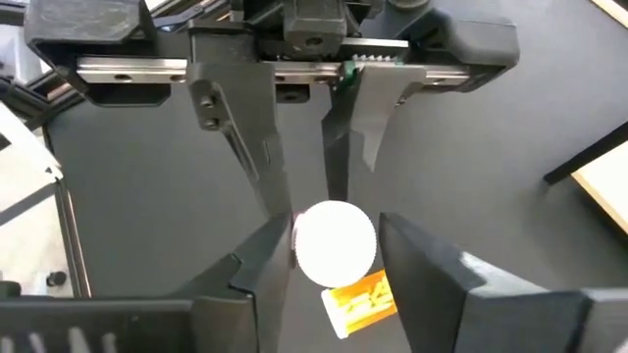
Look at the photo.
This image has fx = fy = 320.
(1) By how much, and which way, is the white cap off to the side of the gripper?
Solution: left 0.4 cm
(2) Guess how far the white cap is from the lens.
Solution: 9.1 cm
